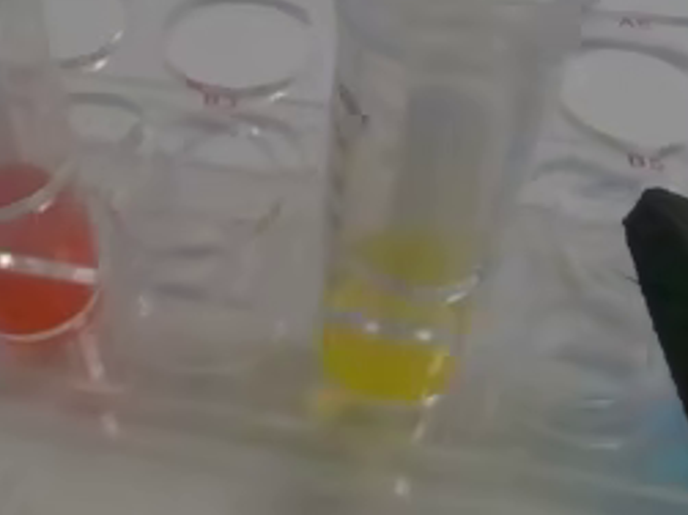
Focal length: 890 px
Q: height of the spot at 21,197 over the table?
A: 0.07 m
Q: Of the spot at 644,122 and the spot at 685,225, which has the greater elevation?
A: the spot at 685,225
